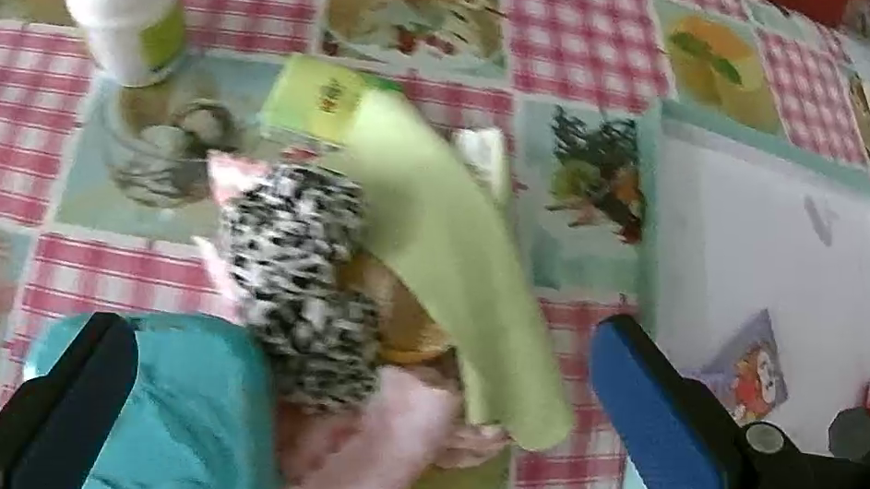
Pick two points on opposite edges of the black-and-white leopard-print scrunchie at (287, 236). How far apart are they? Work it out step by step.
Actual size: about 9.1 cm
Edges: (283, 164), (316, 408)
Size in the image = sqrt((316 - 283)^2 + (408 - 164)^2) = 246 px
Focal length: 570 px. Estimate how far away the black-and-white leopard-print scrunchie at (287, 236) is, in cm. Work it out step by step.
Distance = focal length * actual size / size in the image = 570 * 9.1 / 246 = 21.1 cm
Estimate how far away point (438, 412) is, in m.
0.180
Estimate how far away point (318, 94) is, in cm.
28.8
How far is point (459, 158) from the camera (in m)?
0.235
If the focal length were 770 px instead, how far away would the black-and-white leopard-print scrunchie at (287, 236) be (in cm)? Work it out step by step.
Distance = focal length * actual size / size in the image = 770 * 9.1 / 246 = 28.5 cm
